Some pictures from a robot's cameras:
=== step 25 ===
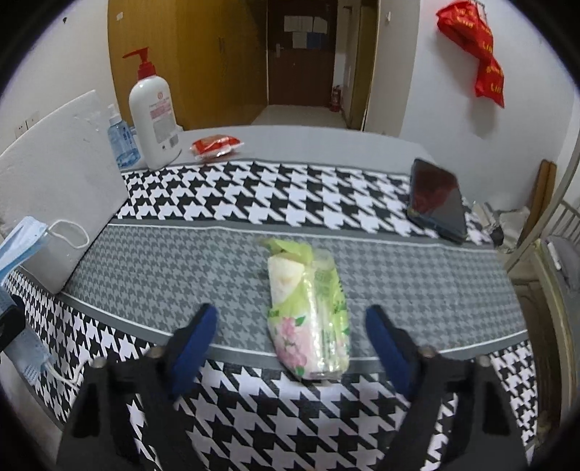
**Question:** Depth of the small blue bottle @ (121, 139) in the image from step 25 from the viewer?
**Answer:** 27.1 centimetres

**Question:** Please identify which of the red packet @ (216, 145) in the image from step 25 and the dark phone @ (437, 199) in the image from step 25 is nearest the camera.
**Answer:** the dark phone

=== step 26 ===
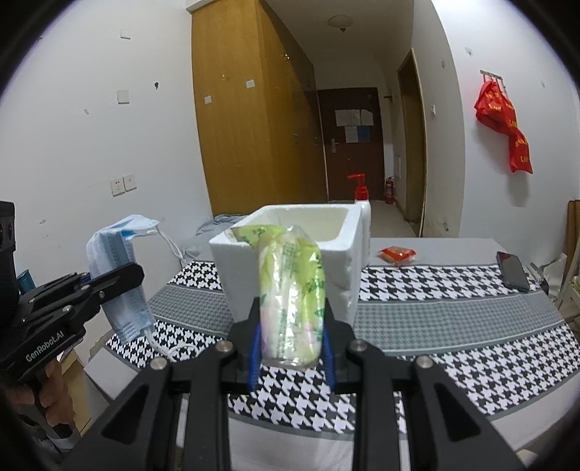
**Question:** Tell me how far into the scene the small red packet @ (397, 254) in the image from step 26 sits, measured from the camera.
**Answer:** 46.0 centimetres

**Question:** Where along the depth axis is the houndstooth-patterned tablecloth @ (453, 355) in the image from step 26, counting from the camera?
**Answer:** 22.3 centimetres

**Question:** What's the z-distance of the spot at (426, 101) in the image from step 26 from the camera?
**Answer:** 138.7 centimetres

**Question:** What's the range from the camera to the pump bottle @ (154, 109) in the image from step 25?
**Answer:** 22.2 centimetres

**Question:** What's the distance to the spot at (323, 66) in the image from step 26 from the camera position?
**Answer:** 289.4 centimetres

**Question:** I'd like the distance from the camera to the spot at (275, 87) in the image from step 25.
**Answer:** 292.8 centimetres

